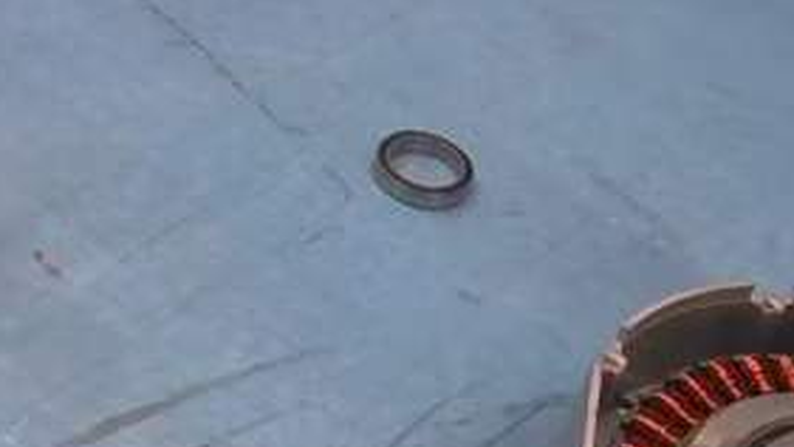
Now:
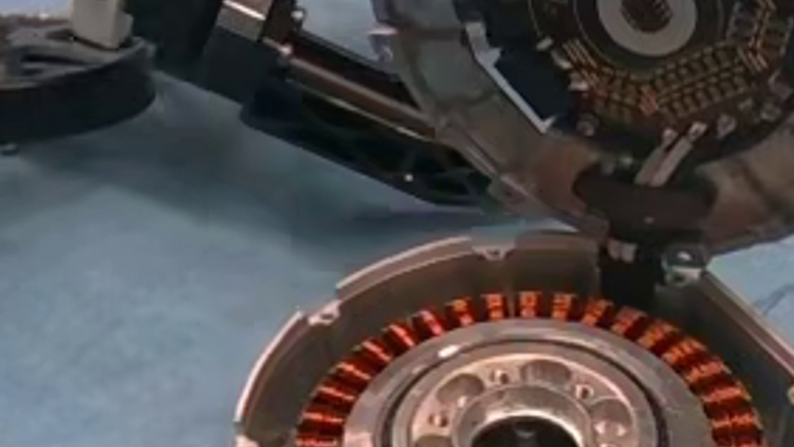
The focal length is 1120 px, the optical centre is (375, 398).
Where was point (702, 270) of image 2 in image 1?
moved
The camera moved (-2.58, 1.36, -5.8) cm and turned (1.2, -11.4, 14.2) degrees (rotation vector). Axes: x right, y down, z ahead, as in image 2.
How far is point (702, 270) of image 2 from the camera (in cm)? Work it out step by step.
Match in image 1: it moved, so can't triangulate
Estimated depth ≈ 20.2 cm
